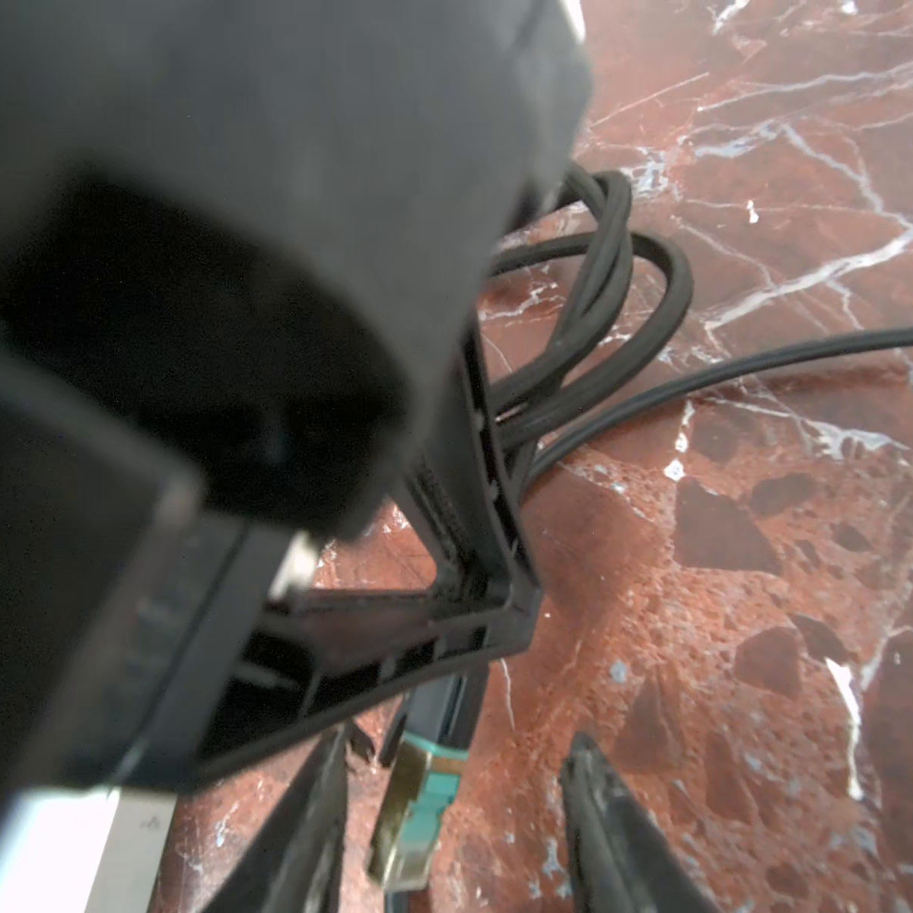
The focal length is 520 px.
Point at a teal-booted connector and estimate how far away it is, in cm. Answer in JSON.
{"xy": [429, 765], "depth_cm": 8.9}
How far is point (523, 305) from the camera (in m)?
0.205
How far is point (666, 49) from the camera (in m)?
0.267
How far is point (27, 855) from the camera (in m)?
0.126
